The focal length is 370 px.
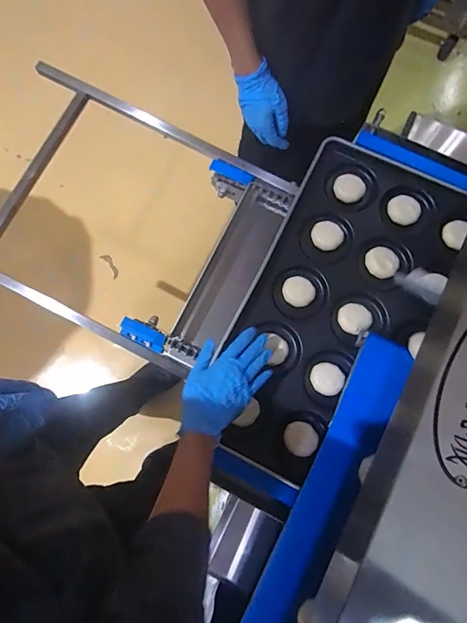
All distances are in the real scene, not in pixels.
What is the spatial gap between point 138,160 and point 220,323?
102.2 centimetres

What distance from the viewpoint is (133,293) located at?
1.41 metres

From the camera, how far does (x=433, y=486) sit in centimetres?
33.9

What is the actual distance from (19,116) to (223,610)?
1.83 metres

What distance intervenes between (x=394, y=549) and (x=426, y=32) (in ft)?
6.18

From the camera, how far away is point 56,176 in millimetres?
1485

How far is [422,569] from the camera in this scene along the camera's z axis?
1.052 ft

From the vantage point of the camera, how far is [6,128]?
1.54 meters

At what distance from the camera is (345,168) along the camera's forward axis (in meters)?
0.71

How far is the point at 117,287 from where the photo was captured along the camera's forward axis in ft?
4.62

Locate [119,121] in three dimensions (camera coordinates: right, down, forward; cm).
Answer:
(-42.9, -71.8, 141.1)

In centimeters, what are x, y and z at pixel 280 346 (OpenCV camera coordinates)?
(8.3, 6.2, 65.6)

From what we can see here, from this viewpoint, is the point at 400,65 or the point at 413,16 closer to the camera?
the point at 413,16

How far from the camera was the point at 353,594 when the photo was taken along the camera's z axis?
0.34 meters

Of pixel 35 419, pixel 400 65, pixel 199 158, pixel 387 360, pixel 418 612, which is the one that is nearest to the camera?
pixel 418 612

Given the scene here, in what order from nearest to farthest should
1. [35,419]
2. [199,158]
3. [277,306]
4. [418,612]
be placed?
1. [418,612]
2. [35,419]
3. [277,306]
4. [199,158]

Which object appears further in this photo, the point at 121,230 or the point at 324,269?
the point at 121,230

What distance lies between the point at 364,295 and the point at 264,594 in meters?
0.50

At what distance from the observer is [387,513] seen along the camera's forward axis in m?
0.35

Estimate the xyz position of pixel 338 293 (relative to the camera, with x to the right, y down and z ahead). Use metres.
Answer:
(0.192, -0.033, 0.679)

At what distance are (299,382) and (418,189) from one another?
0.42m

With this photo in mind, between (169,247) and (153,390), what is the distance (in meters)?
0.54

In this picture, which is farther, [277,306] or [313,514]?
[277,306]
